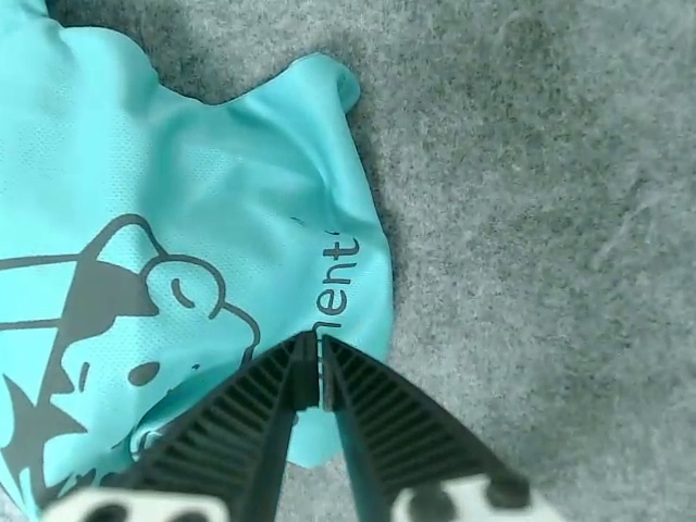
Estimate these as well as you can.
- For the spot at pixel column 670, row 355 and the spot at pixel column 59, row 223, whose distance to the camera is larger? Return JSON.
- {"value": "spot at pixel column 670, row 355"}
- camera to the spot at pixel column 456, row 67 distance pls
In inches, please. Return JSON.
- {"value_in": 8.5}
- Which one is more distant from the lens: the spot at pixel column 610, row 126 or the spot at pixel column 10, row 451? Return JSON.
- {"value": "spot at pixel column 610, row 126"}
